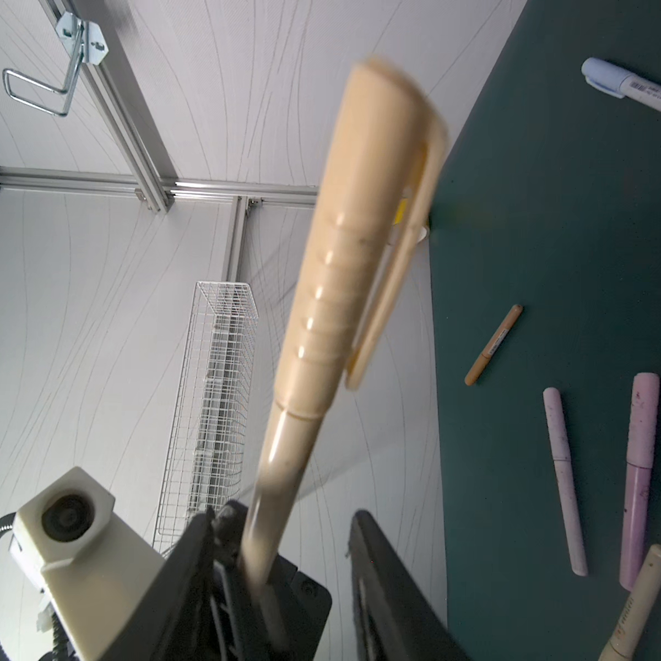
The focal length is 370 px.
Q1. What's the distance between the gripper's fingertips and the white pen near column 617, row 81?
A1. 39.0 cm

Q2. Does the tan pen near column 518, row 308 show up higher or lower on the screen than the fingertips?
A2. higher

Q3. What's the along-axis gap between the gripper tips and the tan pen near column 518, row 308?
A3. 30.0 cm

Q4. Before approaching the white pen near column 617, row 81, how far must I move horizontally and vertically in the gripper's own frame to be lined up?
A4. 26.1 cm right; 11.2 cm up

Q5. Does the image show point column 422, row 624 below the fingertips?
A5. yes

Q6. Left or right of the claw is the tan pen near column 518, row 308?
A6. right

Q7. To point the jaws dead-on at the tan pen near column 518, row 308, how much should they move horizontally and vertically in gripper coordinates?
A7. 25.9 cm right; 8.5 cm down

